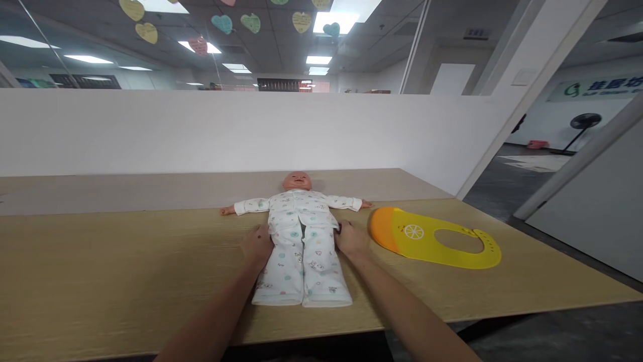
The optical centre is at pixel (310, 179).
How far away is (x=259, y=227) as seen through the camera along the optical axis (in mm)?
403

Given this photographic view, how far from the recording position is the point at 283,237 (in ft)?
1.25

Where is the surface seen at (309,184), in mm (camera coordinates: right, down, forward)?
(-2, 27, 623)

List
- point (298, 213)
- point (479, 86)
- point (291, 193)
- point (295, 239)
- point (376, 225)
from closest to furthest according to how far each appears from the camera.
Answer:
point (295, 239) < point (298, 213) < point (376, 225) < point (291, 193) < point (479, 86)

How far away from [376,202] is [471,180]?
959mm

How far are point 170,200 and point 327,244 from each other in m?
0.69

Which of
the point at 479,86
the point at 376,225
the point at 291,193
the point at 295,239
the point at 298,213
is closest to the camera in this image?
the point at 295,239

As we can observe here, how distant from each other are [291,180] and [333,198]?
0.570ft

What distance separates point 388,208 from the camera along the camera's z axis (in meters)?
0.56

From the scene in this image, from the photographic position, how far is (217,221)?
519 mm

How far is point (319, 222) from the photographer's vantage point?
40.7cm

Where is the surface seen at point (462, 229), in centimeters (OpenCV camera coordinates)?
(43.5, 19.2, 47.2)

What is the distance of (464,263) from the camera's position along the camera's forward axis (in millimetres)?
369

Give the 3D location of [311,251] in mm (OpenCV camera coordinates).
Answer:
(3, 203, 349)

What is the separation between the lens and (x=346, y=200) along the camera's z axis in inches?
22.30

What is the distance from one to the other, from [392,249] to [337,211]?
20.5 cm

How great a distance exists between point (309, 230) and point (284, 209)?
108 millimetres

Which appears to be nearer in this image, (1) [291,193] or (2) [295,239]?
(2) [295,239]

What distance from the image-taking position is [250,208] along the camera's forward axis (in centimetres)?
54.4

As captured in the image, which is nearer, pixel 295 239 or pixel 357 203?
pixel 295 239

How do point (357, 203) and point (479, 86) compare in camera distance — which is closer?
point (357, 203)

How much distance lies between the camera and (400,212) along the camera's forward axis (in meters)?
0.54

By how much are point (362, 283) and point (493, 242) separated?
39.6 cm
